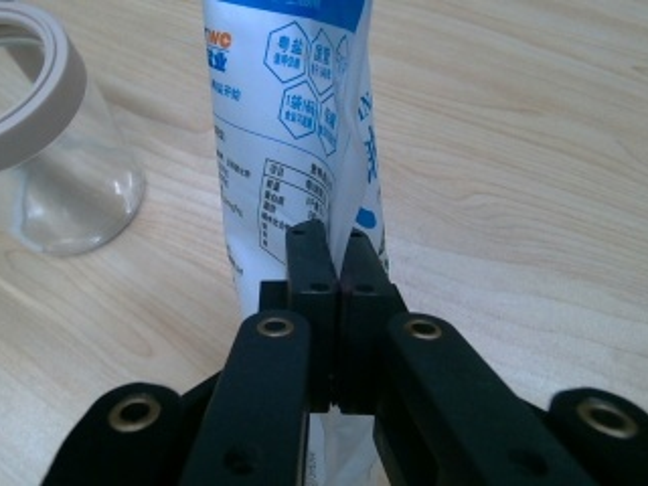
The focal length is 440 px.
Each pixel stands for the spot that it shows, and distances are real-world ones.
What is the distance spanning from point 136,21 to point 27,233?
0.186 m

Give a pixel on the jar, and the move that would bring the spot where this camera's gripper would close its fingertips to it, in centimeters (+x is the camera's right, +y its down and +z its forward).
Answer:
(1, 130), offset (-11.3, -4.6, 3.2)

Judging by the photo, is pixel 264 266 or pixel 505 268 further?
pixel 505 268

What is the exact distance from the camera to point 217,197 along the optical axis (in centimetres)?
24.1

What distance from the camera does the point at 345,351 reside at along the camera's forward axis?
0.081 metres

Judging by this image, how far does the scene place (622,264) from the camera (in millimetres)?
229

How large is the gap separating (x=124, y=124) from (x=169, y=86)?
0.129 ft

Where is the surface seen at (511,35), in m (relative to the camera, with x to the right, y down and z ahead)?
(0.122, -0.136, 0.298)

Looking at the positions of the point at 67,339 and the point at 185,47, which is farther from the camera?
the point at 185,47

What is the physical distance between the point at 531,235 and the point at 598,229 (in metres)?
0.034

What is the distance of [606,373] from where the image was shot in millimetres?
206

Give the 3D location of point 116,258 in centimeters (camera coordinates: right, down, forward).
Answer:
(-11.0, 0.8, 22.4)

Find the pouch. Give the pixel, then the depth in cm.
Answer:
(294, 152), 11.2 cm

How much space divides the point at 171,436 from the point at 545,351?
7.85 inches

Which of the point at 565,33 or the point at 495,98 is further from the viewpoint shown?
the point at 565,33

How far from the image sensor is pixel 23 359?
200mm

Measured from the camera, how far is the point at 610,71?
0.935ft

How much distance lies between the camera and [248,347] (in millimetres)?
67

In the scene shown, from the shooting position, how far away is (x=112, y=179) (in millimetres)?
208
